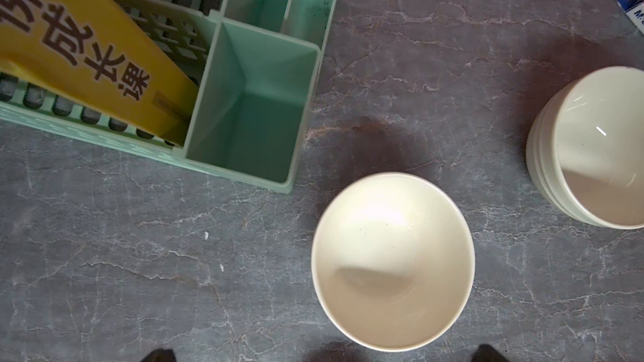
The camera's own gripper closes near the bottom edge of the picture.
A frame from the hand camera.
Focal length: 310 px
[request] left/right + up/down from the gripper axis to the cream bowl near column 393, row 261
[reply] You'd move 6.1 centimeters to the right and 8.4 centimeters down.
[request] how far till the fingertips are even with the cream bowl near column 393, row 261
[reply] 14.6 centimeters in the pointing direction.
